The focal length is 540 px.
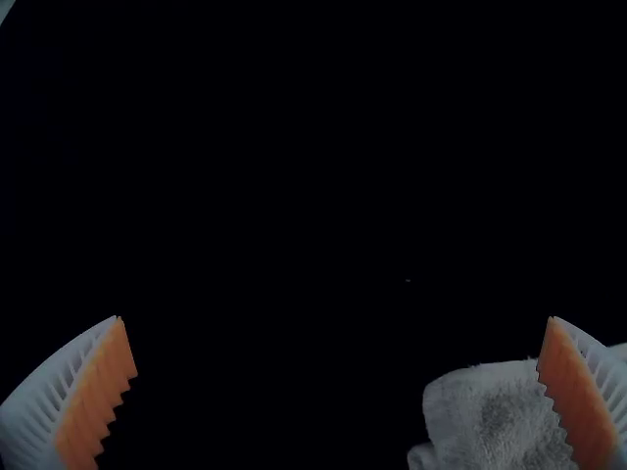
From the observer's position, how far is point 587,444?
0.097 m

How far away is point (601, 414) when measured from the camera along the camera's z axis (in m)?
0.095
